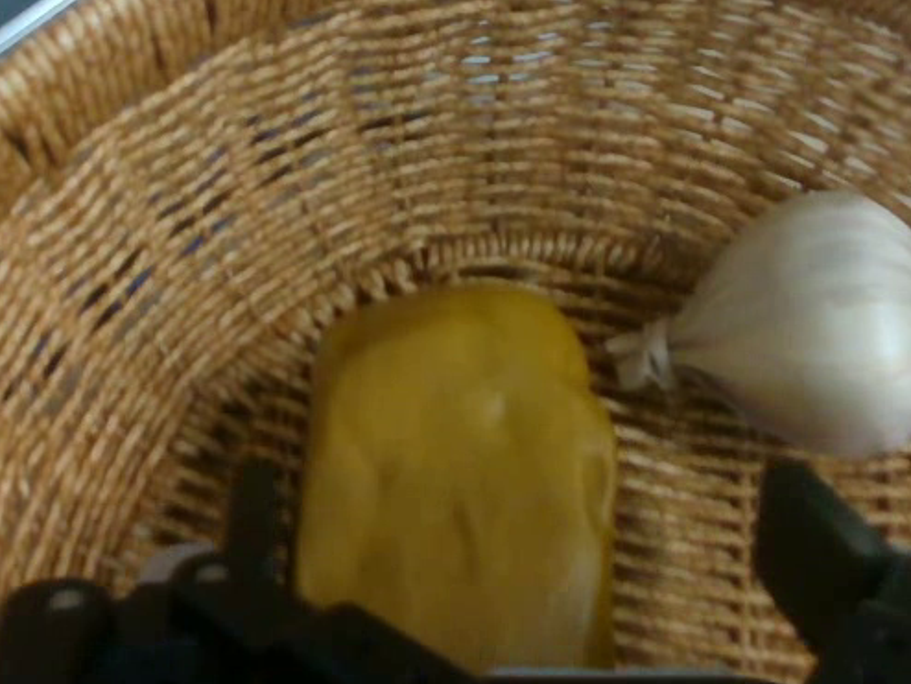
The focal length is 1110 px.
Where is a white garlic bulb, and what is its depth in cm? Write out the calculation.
Pixel: (812, 321)
Edges: (763, 212), (763, 430)
Span in the image = 430 − 212 = 218 px
Real span ≈ 4.1 cm
Distance = focal length × real span ÷ span in the image = 1110 × 4.1 ÷ 218 = 20.9 cm
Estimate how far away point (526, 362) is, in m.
0.18
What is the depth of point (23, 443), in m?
0.20
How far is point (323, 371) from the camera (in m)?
0.19
